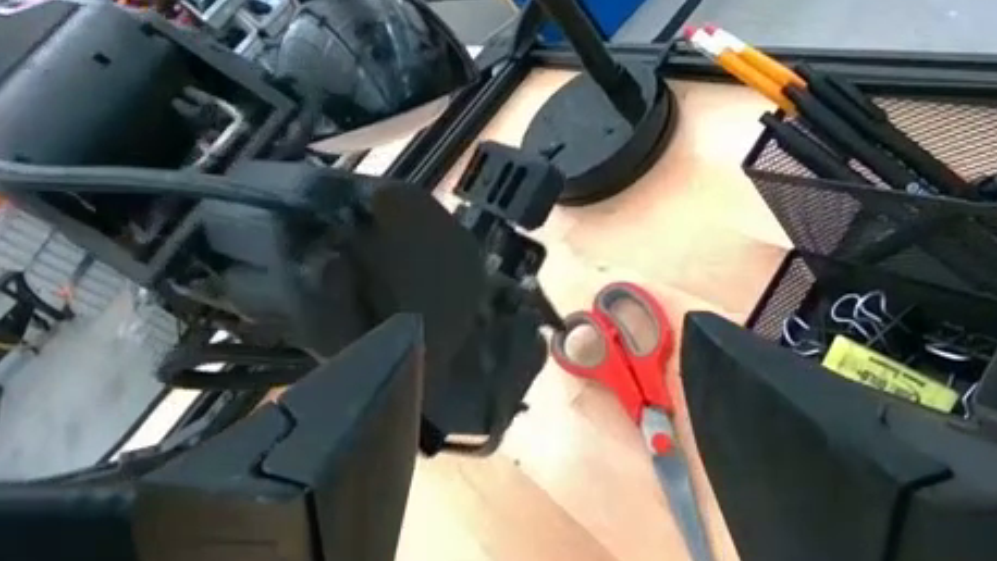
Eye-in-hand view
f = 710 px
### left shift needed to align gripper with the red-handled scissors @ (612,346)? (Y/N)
N

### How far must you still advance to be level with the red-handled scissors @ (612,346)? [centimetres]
26.0 centimetres

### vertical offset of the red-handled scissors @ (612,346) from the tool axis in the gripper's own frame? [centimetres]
down 15.5 centimetres

